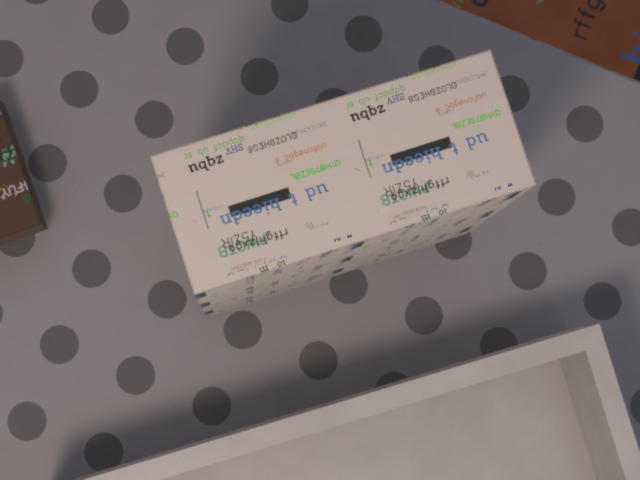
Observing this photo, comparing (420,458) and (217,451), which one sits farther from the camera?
(420,458)

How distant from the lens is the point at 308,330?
84.5 cm

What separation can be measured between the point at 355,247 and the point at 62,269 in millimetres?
230

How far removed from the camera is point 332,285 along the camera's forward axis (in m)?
0.848

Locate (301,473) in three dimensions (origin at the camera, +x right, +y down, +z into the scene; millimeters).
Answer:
(-10, 128, 834)

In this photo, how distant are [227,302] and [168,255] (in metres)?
0.086

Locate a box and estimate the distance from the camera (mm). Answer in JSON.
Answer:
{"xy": [343, 182], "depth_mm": 646}

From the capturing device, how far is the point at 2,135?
0.819 meters

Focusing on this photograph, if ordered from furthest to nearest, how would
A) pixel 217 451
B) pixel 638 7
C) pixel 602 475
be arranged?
1. pixel 638 7
2. pixel 602 475
3. pixel 217 451

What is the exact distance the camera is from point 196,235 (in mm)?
641

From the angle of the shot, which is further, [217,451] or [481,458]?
[481,458]

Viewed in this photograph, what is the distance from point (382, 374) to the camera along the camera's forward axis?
845 millimetres

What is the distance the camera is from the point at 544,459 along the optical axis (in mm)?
841

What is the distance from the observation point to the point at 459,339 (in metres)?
0.849

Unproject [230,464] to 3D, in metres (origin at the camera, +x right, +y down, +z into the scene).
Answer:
(-0.049, 0.123, 0.833)

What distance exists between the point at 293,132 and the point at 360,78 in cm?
22.1

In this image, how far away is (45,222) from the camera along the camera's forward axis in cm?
84.2

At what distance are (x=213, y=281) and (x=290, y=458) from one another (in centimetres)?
22.3
